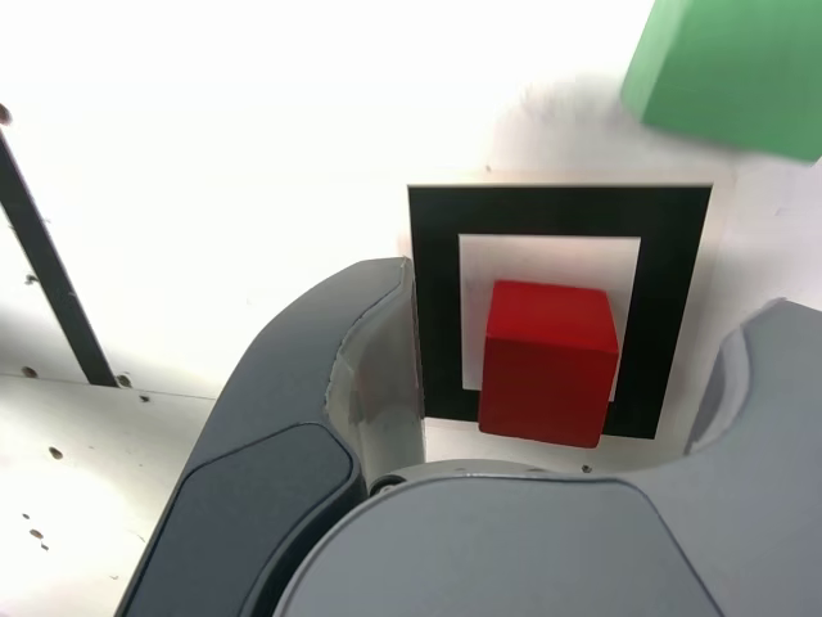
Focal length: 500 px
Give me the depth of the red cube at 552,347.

~6.0 in

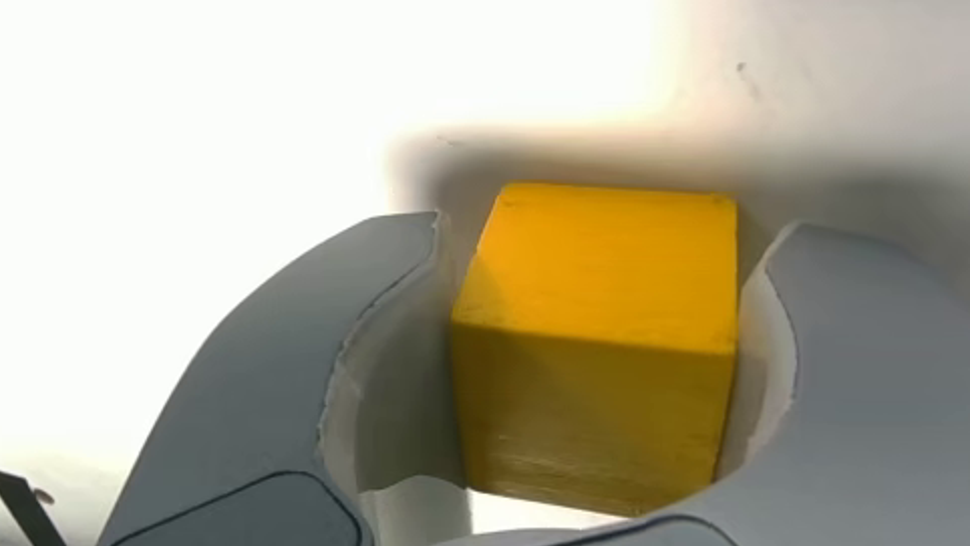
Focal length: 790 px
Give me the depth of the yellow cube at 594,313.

~4.3 in

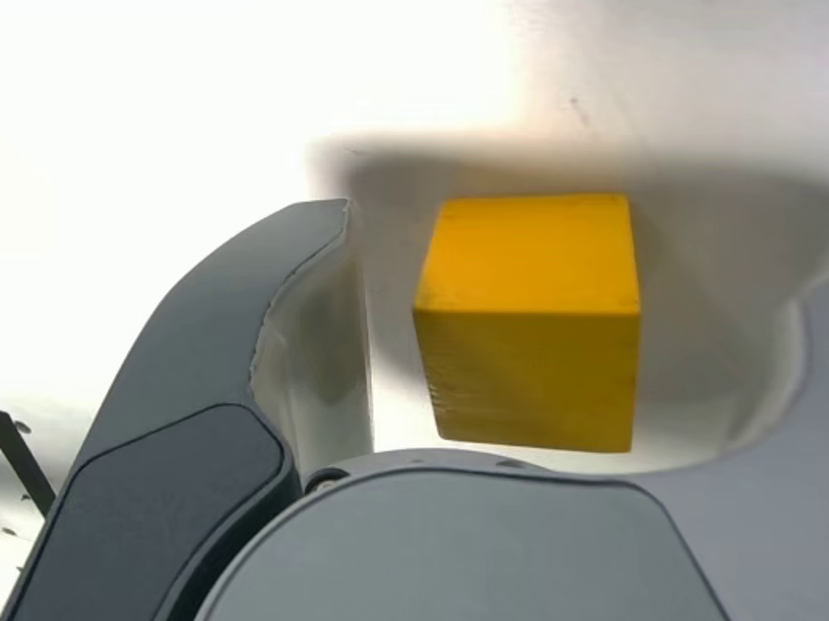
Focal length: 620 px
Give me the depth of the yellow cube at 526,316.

~4.2 in

